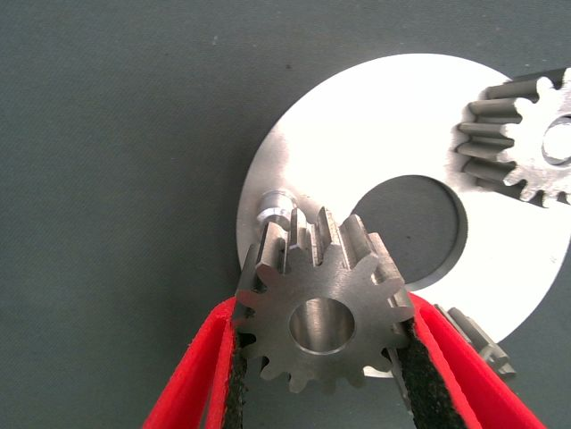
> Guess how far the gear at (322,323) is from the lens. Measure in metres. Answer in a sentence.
From the viewpoint of this photo, the gear at (322,323) is 0.087 metres away.
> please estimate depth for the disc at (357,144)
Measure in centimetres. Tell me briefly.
The disc at (357,144) sits 13.0 centimetres from the camera.
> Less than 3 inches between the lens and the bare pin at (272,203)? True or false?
false
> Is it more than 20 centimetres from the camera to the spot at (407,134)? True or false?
false
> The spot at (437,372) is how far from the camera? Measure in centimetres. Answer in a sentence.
In camera coordinates, the spot at (437,372) has a depth of 6.7 centimetres.
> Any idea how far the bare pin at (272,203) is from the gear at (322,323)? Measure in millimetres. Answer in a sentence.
A straight line from the bare pin at (272,203) to the gear at (322,323) would be 55 millimetres long.
